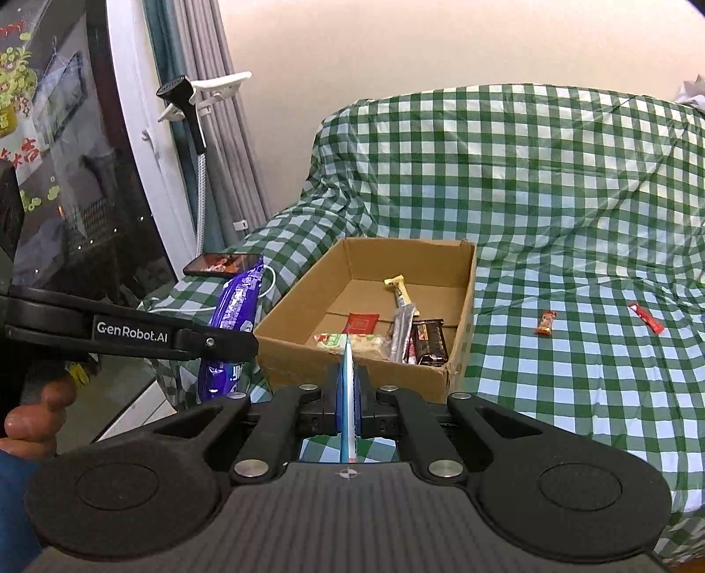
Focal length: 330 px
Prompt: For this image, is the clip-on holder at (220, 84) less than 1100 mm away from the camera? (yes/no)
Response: yes

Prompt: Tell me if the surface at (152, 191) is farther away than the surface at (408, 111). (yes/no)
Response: yes

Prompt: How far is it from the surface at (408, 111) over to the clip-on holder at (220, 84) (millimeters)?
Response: about 517 mm

